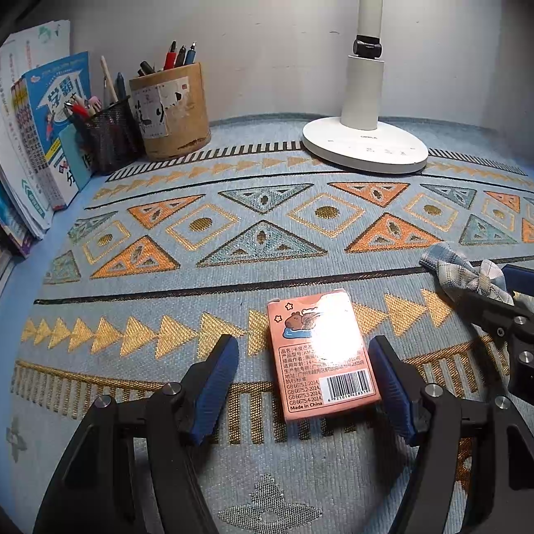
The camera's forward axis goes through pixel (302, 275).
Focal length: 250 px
(1) Report the vector from the camera to the white desk lamp as three numbers in centimetres, with axes x right, y down, z forward.
Solution: [6.0, -15.5, 25.8]
